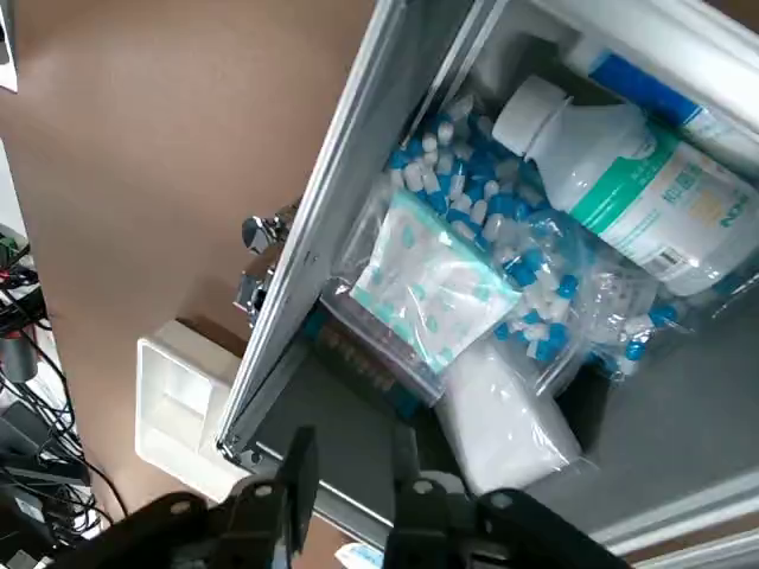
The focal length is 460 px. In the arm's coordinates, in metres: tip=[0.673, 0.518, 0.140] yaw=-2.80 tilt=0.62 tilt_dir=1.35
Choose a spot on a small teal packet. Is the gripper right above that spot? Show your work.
Small teal packet: pixel (432, 279)
Where the gripper would land: (420, 314)
Offset right in the picture ≈ 0.004 m
Offset up in the picture ≈ 0.020 m
Picture right, in the arm's axes = (cos(yaw), sin(yaw)) = (cos(-2.80), sin(-2.80)) = (-0.942, -0.335)
Picture up, in the arm's axes = (-sin(yaw), cos(yaw)) = (0.335, -0.942)
Move = offset right × picture right + offset up × picture up = 0.004 × (-0.942, -0.335) + 0.020 × (0.335, -0.942) = (0.003, -0.020) m
Target = tip + move = (0.673, 0.518) + (0.003, -0.020) = (0.676, 0.498) m
Length of the move = √(0.003² + (-0.020)²) = 0.02022 m
Lined up (within 0.02 m)? 0.02022 ≥ 0.02, so no
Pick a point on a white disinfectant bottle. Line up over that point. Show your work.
White disinfectant bottle: pixel (617, 178)
Where the gripper would land: (420, 314)
Offset right in the picture ≈ 0.066 m
Offset up in the picture ≈ 0.071 m
Picture right, in the arm's axes = (cos(yaw), sin(yaw)) = (cos(-2.80), sin(-2.80)) = (-0.942, -0.335)
Picture up, in the arm's axes = (-sin(yaw), cos(yaw)) = (0.335, -0.942)
Move = offset right × picture right + offset up × picture up = 0.066 × (-0.942, -0.335) + 0.071 × (0.335, -0.942) = (-0.038, -0.089) m
Target = tip + move = (0.673, 0.518) + (-0.038, -0.089) = (0.635, 0.429) m
Length of the move = √((-0.038)² + (-0.089)²) = 0.097 m
Lined up before moving (within 0.02 m)? 0.097 ≥ 0.02, so no
